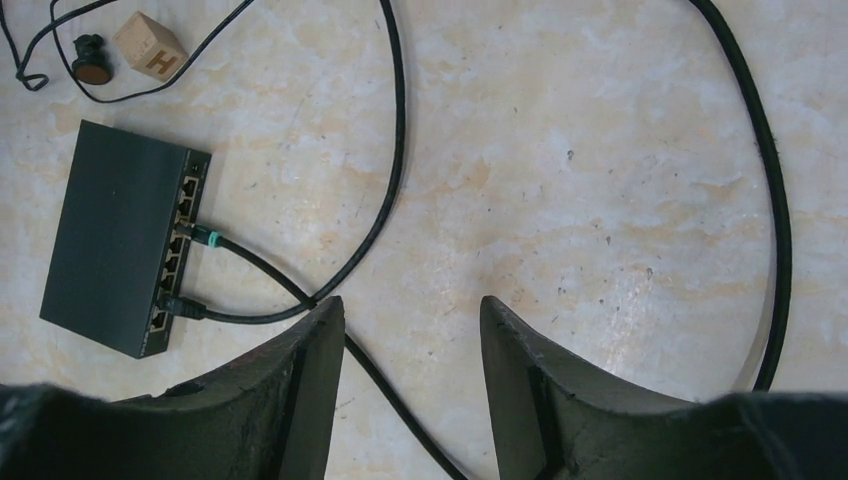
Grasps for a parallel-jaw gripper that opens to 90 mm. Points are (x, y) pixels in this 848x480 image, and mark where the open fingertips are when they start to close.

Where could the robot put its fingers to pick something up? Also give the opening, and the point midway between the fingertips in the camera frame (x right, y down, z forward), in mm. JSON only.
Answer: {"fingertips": [[82, 17], [107, 103]], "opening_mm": 76, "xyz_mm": [-266, -148, 345]}

